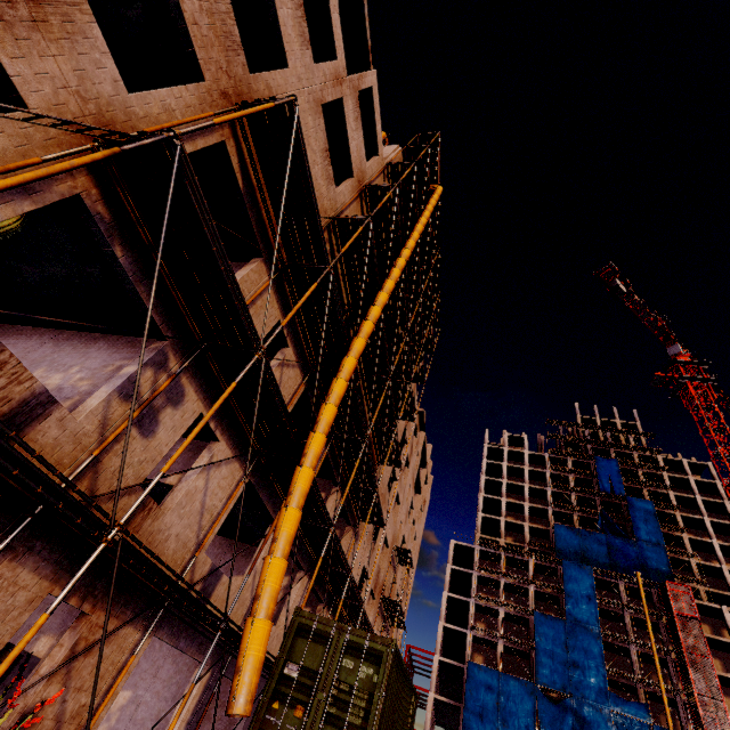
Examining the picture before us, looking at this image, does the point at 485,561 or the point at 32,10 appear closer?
the point at 32,10

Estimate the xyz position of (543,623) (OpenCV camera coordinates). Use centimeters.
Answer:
(2404, 3479, 4916)

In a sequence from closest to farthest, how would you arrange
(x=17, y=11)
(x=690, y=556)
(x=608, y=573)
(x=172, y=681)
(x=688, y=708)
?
1. (x=17, y=11)
2. (x=172, y=681)
3. (x=688, y=708)
4. (x=608, y=573)
5. (x=690, y=556)

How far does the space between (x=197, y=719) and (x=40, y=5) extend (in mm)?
15133

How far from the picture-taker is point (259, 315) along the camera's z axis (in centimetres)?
1051

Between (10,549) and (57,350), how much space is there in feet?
16.5

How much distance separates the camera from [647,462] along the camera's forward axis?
2891 inches

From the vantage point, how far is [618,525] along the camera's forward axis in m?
63.7

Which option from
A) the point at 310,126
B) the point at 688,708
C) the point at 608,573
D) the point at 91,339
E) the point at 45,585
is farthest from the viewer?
the point at 608,573

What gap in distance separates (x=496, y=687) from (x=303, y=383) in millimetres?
53729

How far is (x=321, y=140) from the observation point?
42.4 ft

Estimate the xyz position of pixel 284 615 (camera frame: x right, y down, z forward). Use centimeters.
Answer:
(-311, 969, 1412)

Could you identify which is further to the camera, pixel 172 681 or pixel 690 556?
pixel 690 556

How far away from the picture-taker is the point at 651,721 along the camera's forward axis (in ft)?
135

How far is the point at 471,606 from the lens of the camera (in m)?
53.2

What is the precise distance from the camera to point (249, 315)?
730 centimetres

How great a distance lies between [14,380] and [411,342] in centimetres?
2338

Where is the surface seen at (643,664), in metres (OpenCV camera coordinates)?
(37.51, 40.27, 49.09)

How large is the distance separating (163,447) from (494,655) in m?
63.4

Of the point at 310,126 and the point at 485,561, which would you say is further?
the point at 485,561

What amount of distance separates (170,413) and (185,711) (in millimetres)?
7853

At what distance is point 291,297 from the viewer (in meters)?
11.6

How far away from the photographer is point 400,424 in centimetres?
3053
